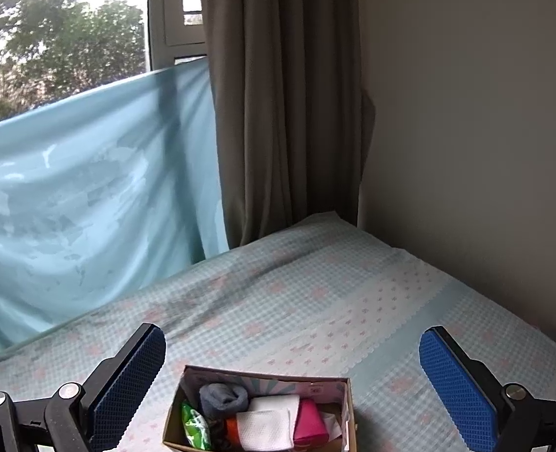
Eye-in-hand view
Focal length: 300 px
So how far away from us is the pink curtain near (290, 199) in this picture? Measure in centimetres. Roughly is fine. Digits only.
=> not in this picture
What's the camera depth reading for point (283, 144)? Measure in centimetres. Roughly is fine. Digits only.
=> 100
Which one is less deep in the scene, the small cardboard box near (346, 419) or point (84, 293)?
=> small cardboard box near (346, 419)
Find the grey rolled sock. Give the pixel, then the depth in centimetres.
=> (223, 397), 47 centimeters
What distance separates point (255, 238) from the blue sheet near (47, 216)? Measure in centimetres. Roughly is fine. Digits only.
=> 75
